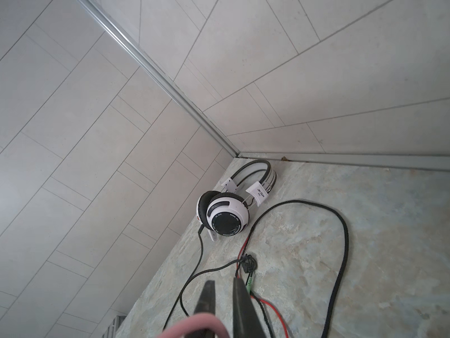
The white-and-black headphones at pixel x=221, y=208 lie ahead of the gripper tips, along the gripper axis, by 28.4 centimetres.
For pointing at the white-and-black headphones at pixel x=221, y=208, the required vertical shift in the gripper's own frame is down.
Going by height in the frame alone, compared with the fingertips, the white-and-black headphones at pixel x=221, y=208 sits higher.
